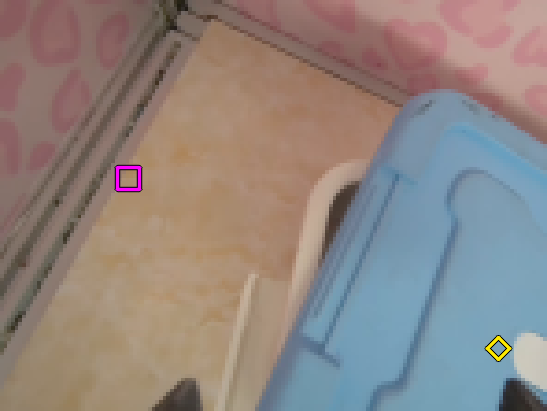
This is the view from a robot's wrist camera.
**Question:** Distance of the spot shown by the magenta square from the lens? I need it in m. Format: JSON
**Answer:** {"result_m": 0.375}

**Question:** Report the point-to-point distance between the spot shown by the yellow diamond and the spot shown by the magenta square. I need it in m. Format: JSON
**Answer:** {"result_m": 0.343}

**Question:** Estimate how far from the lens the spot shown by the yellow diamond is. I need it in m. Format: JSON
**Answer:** {"result_m": 0.169}

